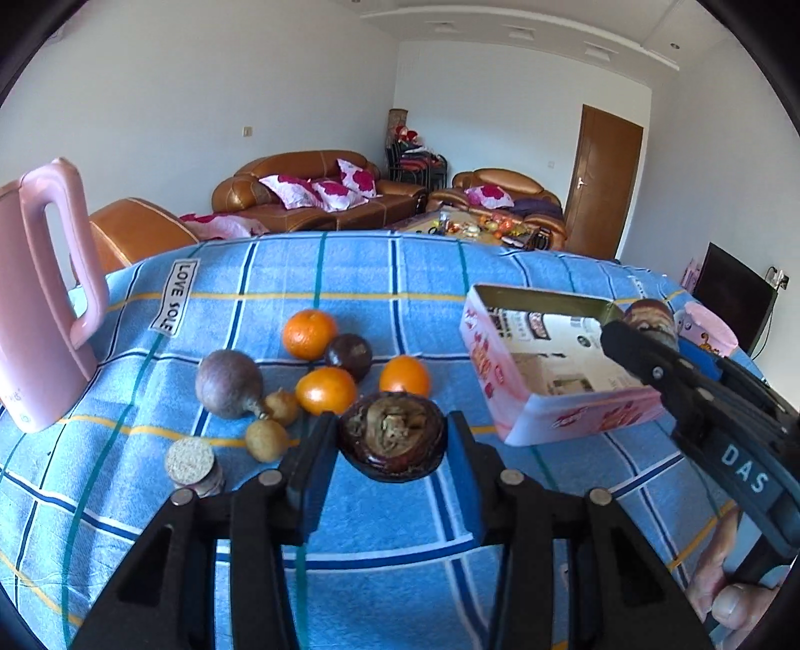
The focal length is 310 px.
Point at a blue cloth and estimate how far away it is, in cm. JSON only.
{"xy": [393, 572], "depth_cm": 12.1}
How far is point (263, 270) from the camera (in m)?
0.293
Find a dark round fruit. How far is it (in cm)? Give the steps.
Position in the image: (348, 353)
Endpoints: (330, 342), (370, 366)
Apparent size = sqrt((370 - 330)**2 + (366 - 342)**2) = 47 px
True size ~ 3.6 cm
Depth = focal length * true size / apparent size = 310 * 3.6 / 47 = 23.7 cm
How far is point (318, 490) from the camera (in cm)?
8.0
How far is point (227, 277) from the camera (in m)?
0.282
